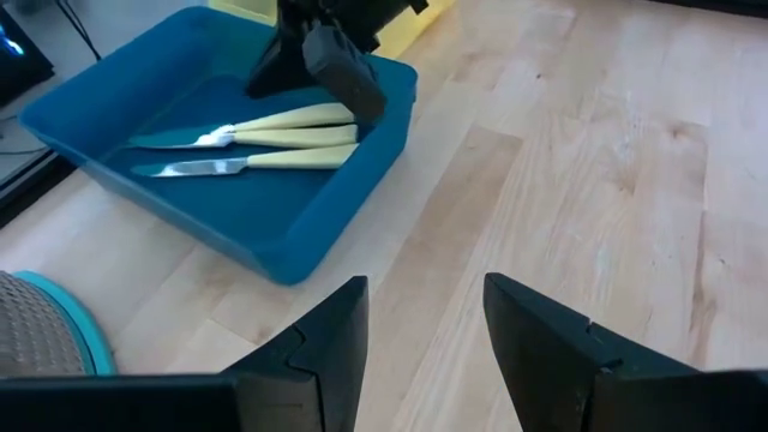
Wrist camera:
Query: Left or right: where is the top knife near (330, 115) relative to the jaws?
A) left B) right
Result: A) left
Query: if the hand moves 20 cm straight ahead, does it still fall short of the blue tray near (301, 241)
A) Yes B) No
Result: B) No
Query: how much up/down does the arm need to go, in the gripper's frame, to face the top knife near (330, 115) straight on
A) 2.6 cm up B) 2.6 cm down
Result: A) 2.6 cm up
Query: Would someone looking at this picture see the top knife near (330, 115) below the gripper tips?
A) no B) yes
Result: A) no
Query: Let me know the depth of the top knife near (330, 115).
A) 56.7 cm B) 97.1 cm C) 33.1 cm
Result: C) 33.1 cm
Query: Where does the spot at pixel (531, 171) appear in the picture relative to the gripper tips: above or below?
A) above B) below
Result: A) above
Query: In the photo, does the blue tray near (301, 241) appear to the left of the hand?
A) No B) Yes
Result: B) Yes
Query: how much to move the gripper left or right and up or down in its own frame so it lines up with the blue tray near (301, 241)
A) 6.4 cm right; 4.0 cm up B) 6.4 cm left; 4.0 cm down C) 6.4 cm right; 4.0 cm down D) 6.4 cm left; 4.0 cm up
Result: B) 6.4 cm left; 4.0 cm down
